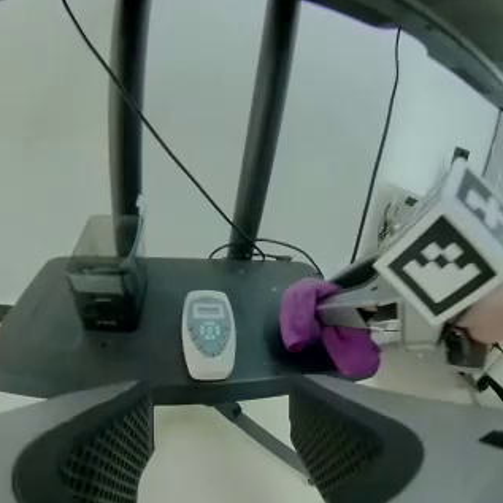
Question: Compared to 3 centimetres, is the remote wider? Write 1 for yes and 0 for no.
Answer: 1

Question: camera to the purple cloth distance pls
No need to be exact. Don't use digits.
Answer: twenty-five centimetres

